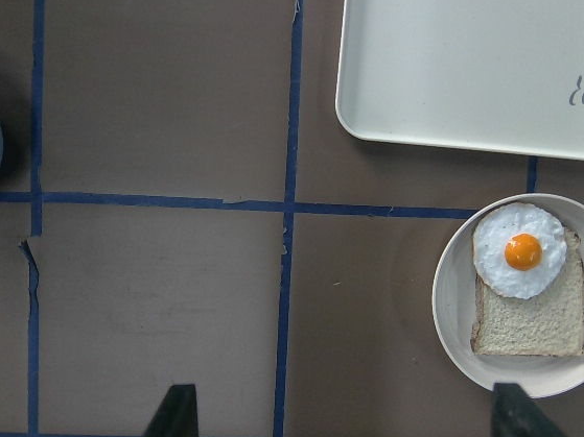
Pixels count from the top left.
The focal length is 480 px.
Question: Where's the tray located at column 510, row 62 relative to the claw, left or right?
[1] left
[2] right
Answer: [2]

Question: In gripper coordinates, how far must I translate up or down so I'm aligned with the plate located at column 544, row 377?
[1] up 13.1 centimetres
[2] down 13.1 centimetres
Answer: [2]

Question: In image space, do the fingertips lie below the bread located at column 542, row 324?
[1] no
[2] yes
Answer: [2]

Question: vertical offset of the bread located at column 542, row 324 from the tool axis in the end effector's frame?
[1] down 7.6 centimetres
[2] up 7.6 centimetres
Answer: [1]

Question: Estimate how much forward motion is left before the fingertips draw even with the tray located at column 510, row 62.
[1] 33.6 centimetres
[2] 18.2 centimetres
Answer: [1]

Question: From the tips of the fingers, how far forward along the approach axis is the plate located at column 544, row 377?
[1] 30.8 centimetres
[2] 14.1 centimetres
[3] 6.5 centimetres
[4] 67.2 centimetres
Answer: [1]

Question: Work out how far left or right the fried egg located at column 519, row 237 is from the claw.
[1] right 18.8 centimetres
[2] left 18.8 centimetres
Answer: [1]

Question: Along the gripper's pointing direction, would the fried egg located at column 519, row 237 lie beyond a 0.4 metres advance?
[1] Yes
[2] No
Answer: [2]

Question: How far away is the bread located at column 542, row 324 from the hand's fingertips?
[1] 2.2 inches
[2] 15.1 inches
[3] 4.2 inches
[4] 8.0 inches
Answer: [2]

